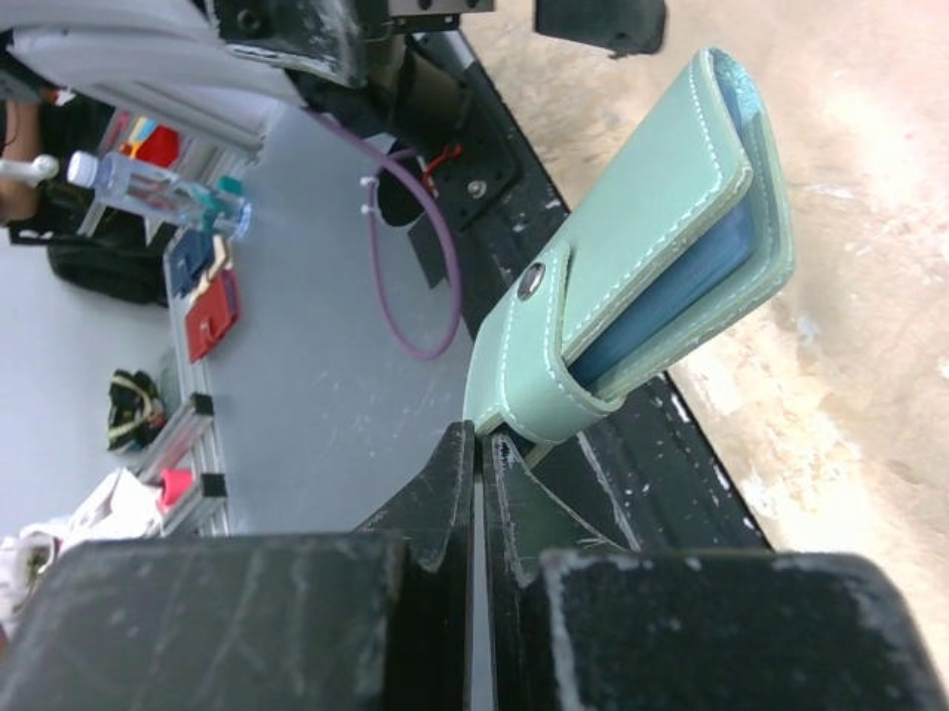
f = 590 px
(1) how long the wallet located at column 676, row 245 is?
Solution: It's 2.8 inches long.
